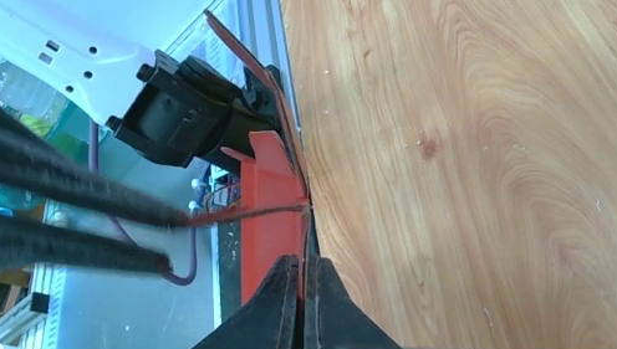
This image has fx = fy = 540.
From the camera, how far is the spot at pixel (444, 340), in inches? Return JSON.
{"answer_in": 12.9}
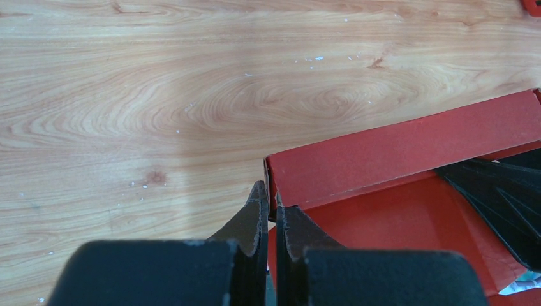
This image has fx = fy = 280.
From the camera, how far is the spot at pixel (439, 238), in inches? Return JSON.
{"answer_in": 6.9}
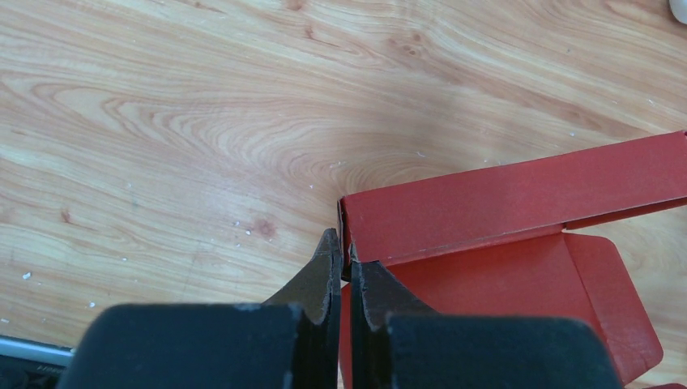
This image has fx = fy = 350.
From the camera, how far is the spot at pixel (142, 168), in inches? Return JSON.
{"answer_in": 9.4}
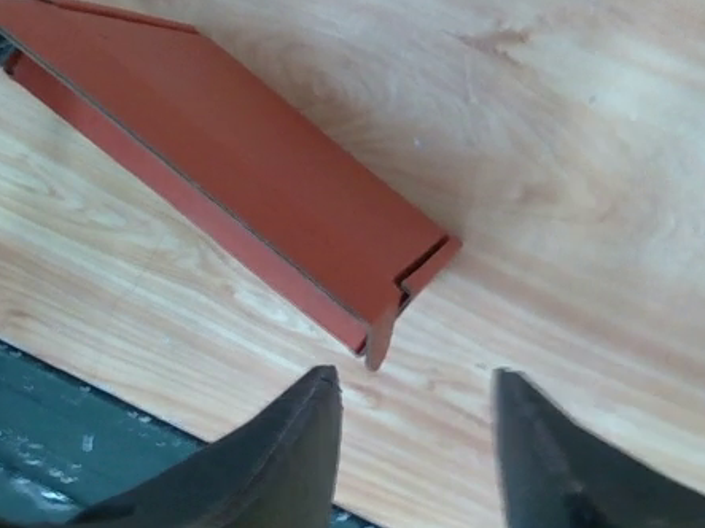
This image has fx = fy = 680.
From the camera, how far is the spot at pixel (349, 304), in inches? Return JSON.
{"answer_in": 6.3}
